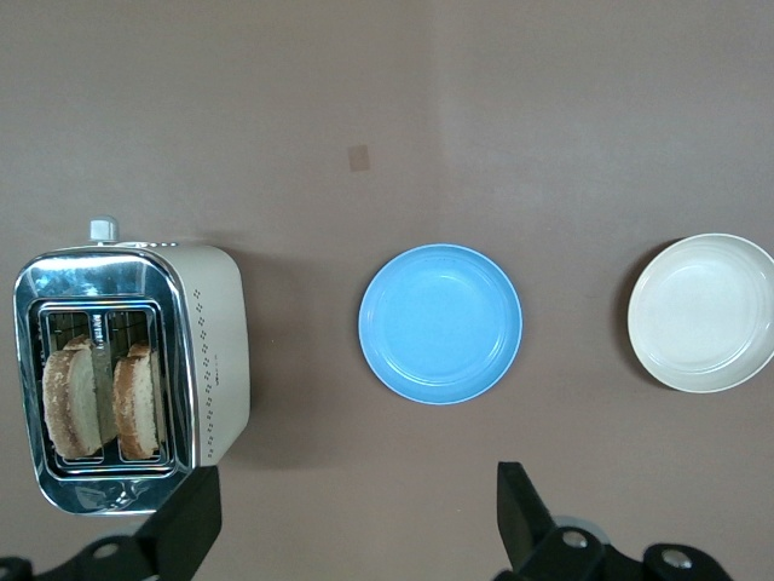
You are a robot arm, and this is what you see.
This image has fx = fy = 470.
1. From the camera's view, which way, right or left, would the gripper need to slide to meet the toaster?
left
2. Which side of the toaster do I nudge, left or right, so it ends up farther from the middle of the image?
right
